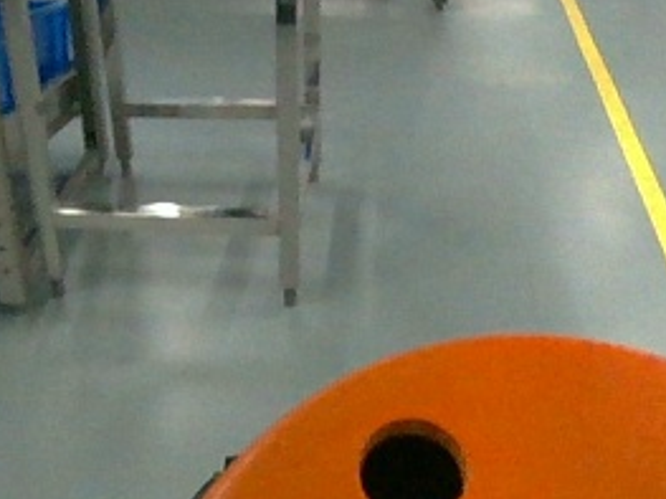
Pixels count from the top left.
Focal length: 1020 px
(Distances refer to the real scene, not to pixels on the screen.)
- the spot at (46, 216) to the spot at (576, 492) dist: 6 ft
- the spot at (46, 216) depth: 6 ft
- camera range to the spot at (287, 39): 6 ft
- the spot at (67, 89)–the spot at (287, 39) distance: 3 ft
